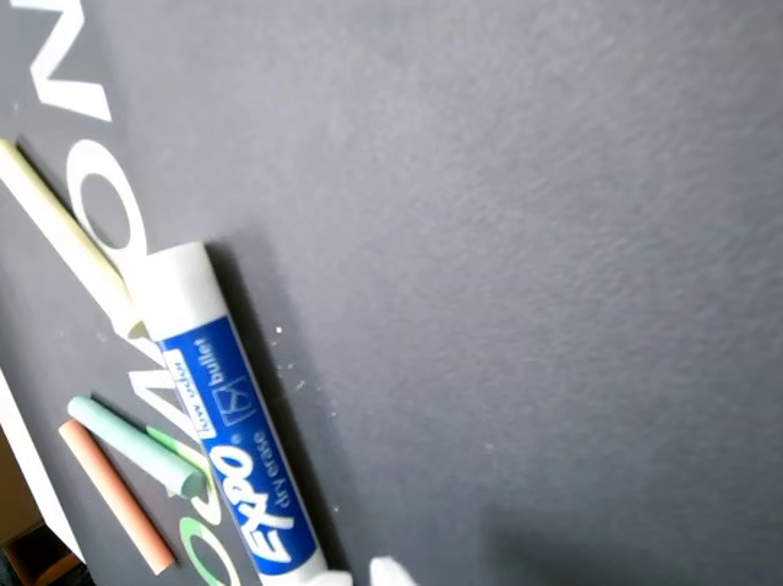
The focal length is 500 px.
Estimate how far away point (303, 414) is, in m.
0.12
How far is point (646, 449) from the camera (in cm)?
6.9
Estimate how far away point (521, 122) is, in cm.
6.4
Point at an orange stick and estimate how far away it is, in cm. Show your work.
Position in the image: (126, 507)
Edges: (66, 421), (167, 568)
Apparent size = sqrt((167 - 66)^2 + (568 - 421)^2) = 178 px
Real size: about 8.0 cm
Depth = focal length * real size / apparent size = 500 * 8.0 / 178 = 22.5 cm
